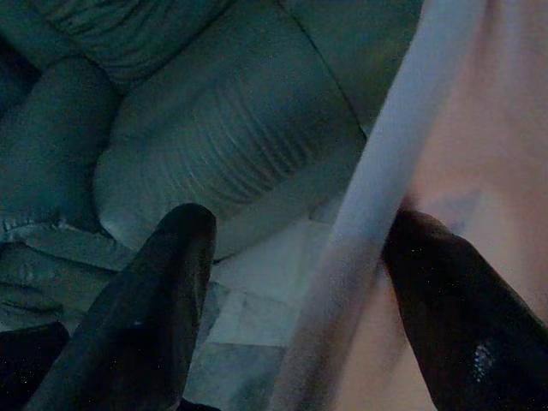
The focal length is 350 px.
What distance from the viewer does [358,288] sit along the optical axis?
73 millimetres

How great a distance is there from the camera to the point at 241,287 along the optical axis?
0.950 metres

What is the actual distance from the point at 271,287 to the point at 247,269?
0.099 m

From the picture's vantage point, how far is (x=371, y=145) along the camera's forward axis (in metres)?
0.075

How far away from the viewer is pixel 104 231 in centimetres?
72.5

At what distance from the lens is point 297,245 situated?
914 millimetres

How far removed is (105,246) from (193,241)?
2.573ft

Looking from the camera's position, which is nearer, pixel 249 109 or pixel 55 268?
pixel 249 109

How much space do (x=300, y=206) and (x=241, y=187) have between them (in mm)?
214

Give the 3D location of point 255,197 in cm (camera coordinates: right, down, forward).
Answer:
(-3.9, -1.4, 70.5)

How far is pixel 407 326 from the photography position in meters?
0.082

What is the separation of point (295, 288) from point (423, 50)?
0.832 m

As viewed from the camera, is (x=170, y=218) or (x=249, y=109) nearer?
(x=170, y=218)

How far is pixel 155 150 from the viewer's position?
0.682m

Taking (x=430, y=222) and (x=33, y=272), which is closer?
(x=430, y=222)

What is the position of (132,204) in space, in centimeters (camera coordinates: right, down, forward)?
(-28.2, 0.0, 67.8)

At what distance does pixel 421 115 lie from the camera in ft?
0.243

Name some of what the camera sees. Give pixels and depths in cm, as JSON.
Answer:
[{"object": "pale bar", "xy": [385, 188], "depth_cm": 7.4}]
